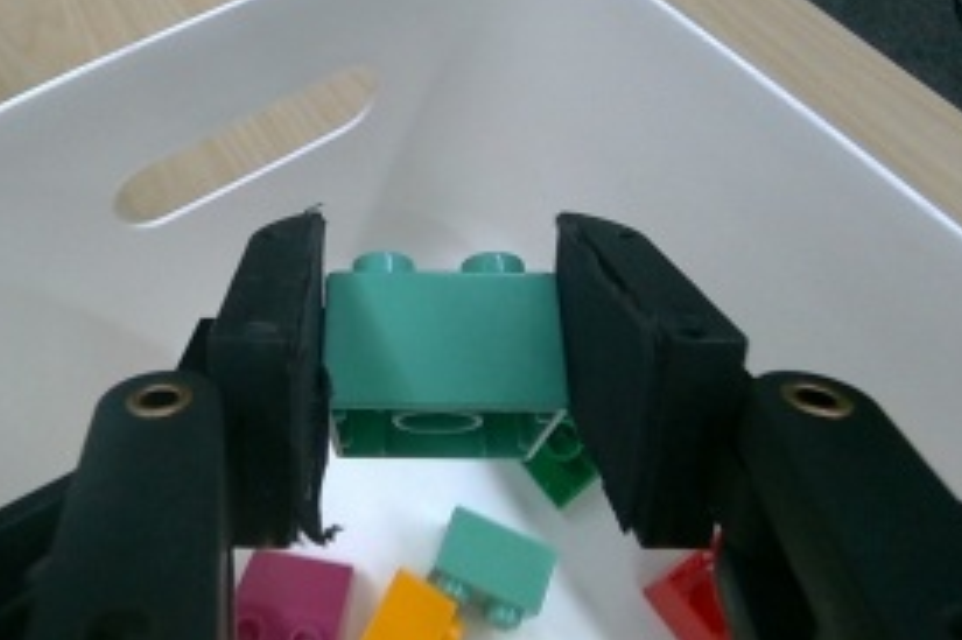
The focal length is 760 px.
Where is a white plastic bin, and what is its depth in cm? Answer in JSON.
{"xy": [561, 103], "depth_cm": 22.3}
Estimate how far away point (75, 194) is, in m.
0.189
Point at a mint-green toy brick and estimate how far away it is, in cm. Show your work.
Pixel: (494, 564)
Edge pixels: (441, 549), (544, 594)
Span in pixels = sqrt((544 - 441)^2 + (594 - 549)^2) = 112 px
Physical span: about 3.1 cm
Depth = focal length * physical span / span in pixels = 760 * 3.1 / 112 = 21.0 cm
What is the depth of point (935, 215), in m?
0.149
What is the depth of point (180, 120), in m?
0.193
